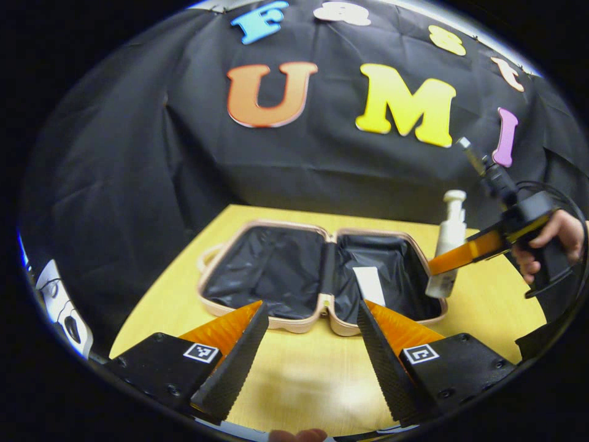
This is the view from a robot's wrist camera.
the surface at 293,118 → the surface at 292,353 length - 610 mm.
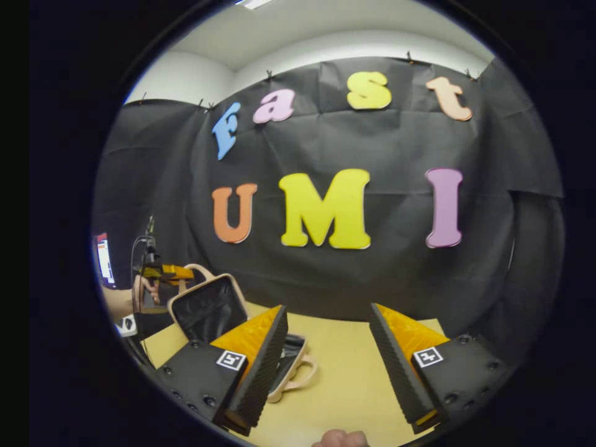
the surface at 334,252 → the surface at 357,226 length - 152 mm.
